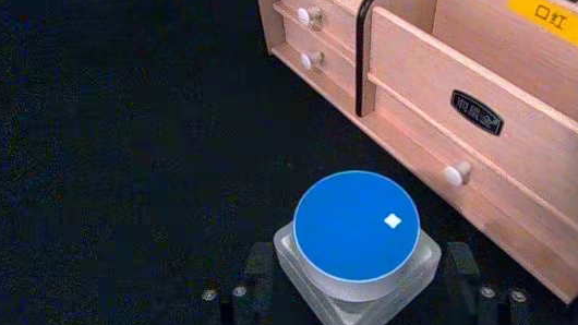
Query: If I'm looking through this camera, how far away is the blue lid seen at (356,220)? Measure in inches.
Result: Approx. 7.2 in.
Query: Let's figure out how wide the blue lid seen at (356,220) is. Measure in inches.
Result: Approx. 2.1 in.
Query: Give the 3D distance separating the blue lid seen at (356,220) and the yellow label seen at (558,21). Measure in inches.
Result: Approx. 5.5 in.
